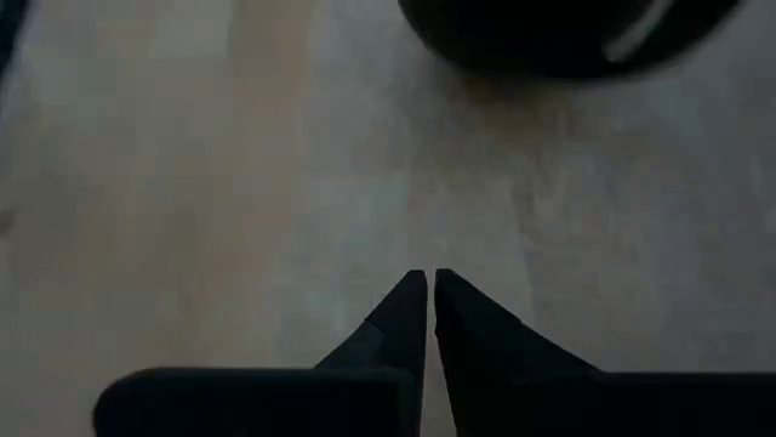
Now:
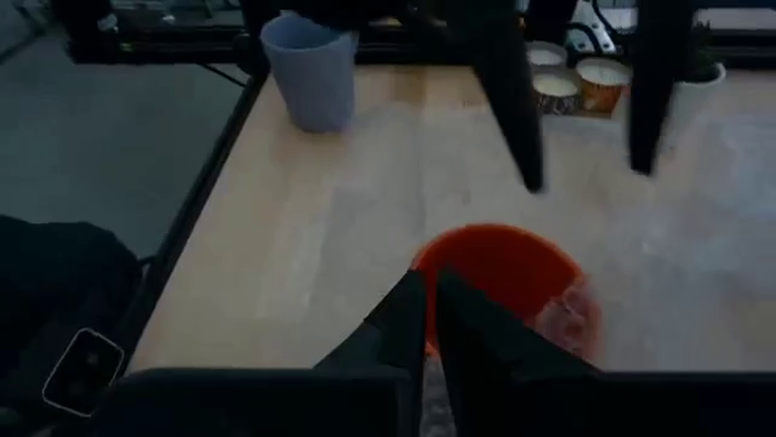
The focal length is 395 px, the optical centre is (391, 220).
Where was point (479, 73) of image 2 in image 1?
moved
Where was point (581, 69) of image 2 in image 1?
out of view
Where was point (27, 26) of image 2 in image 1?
out of view
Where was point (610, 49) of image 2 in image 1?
out of view
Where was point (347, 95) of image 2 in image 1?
out of view
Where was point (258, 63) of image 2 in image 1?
out of view
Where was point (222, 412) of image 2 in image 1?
on the gripper
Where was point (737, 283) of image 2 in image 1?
out of view
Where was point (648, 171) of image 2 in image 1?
moved
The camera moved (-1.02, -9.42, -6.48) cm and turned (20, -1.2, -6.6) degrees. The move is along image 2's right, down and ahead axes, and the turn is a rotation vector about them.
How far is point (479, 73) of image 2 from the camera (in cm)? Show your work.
In image 1: it moved, so can't triangulate
Depth ≈ 11.4 cm
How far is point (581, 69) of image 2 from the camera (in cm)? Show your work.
In image 1: out of view, so can't triangulate
Depth ≈ 43.9 cm
